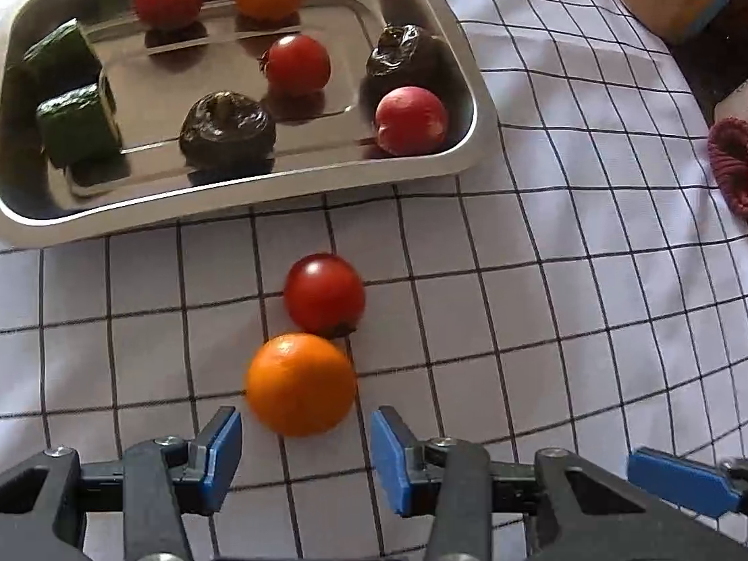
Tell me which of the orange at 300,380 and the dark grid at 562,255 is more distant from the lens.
The dark grid.
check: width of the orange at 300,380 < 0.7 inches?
Nope.
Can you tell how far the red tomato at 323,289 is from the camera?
203 millimeters.
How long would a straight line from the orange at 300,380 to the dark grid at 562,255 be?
162 millimeters.
